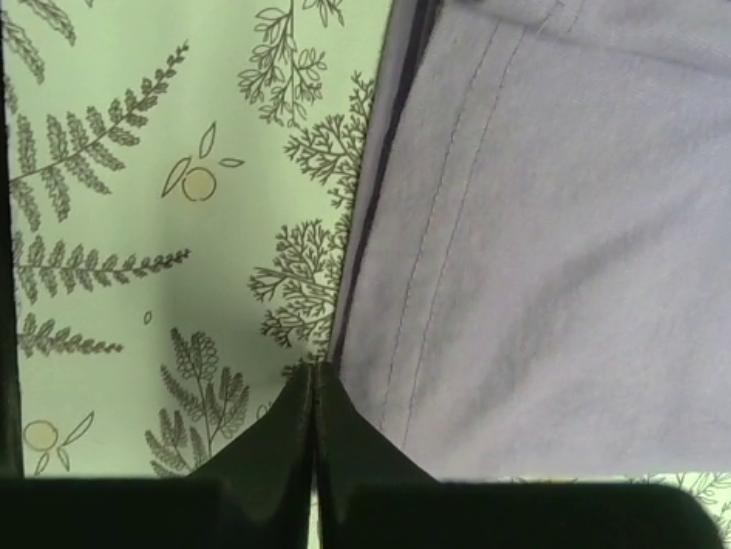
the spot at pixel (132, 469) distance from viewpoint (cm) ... 15.0
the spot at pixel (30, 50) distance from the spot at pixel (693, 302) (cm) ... 17.6
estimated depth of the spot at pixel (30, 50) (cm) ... 11.3
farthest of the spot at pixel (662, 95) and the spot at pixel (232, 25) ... spot at pixel (662, 95)
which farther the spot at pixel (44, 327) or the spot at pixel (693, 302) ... spot at pixel (693, 302)
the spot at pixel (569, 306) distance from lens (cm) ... 16.4
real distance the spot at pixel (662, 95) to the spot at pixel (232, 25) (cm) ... 10.3
